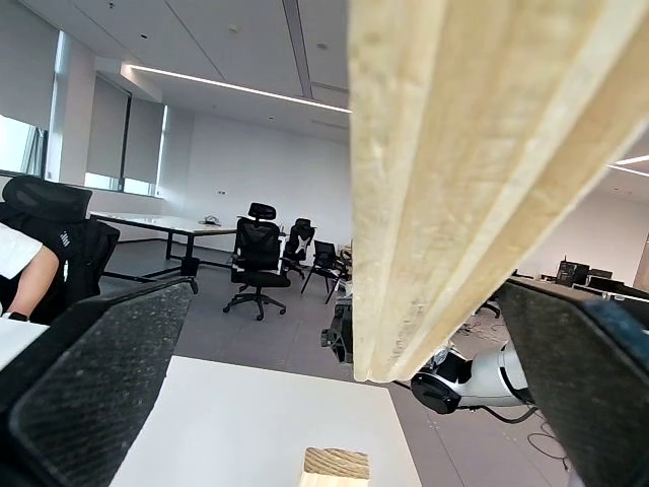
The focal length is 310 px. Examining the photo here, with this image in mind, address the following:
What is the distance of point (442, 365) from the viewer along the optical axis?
412mm

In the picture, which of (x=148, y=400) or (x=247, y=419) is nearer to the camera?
(x=148, y=400)

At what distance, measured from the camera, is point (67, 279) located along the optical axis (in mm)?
1106

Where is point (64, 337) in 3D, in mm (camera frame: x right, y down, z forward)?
(-46, 13, 53)

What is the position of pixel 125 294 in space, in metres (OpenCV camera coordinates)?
(-0.046, 0.007, 0.068)

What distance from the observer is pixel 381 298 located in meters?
0.093

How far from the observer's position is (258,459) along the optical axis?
448 millimetres

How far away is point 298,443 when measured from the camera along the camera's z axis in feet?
1.610

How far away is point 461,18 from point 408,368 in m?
0.127

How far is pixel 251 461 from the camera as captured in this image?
442mm

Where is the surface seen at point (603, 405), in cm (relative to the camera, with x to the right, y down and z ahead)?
(4.6, 2.4, 5.3)

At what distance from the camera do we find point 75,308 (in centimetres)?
6.0

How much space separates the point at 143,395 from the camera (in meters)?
0.069

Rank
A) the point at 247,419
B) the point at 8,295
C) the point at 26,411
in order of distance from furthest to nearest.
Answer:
the point at 8,295, the point at 247,419, the point at 26,411

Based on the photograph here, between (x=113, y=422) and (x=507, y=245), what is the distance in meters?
0.090

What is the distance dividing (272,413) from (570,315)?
57.3 cm

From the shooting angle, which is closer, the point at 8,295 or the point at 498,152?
the point at 498,152

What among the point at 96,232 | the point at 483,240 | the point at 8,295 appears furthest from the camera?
the point at 96,232

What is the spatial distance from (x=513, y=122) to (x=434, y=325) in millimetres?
67

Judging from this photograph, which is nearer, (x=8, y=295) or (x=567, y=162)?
(x=567, y=162)

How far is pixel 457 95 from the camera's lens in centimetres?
4.8

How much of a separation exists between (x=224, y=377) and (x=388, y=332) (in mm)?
609
